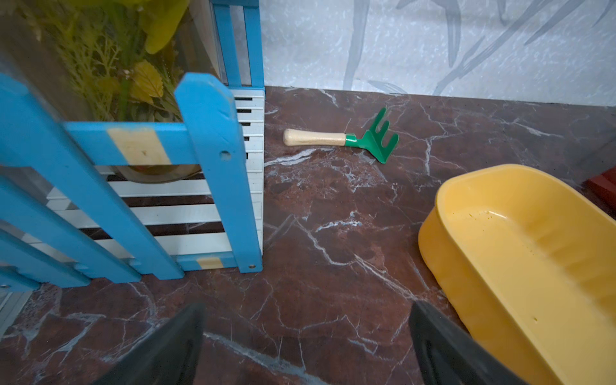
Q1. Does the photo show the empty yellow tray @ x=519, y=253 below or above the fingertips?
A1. Above.

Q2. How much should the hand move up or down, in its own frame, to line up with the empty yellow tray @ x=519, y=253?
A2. Down by 0.076 m.

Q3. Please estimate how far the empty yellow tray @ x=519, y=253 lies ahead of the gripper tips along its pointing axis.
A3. Approximately 0.120 m.

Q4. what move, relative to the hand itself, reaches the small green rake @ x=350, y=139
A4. Right by 0.064 m, up by 0.009 m and forward by 0.248 m.

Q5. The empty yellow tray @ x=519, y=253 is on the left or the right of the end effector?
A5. Right.

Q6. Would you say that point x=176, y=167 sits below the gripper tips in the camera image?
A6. No.

